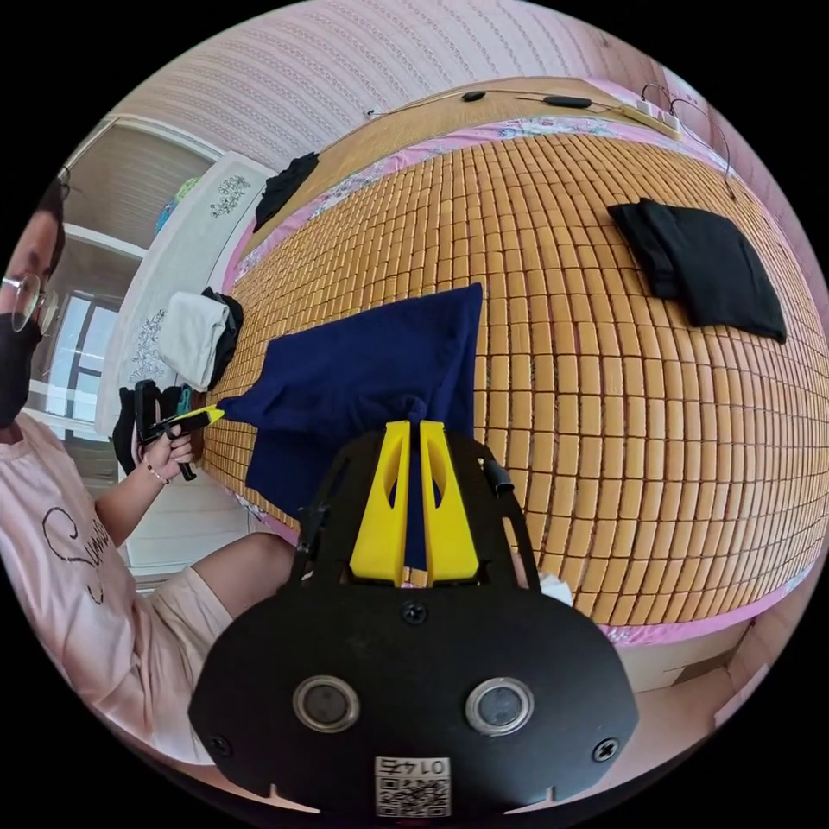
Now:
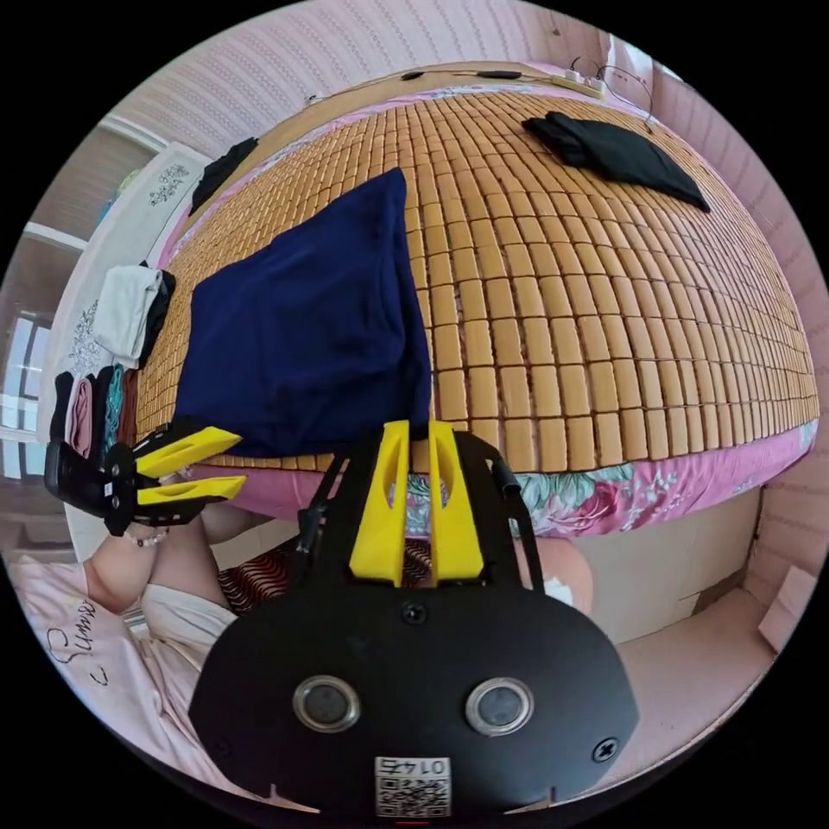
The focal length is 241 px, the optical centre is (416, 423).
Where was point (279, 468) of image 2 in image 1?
hidden
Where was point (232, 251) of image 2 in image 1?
[299, 316]
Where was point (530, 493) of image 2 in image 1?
hidden
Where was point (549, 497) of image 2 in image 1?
hidden
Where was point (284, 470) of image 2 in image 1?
hidden
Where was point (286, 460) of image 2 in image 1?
hidden
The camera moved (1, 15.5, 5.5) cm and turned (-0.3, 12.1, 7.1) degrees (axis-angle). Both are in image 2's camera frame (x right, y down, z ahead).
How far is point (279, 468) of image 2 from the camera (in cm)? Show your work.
Same point in image 1: hidden, so can't triangulate
Estimated depth ≈ 23.1 cm
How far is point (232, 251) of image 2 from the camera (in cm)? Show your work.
Same point in image 1: (299, 316)
Lens distortion: too large to triangulate
Estimated depth ≈ 32.8 cm
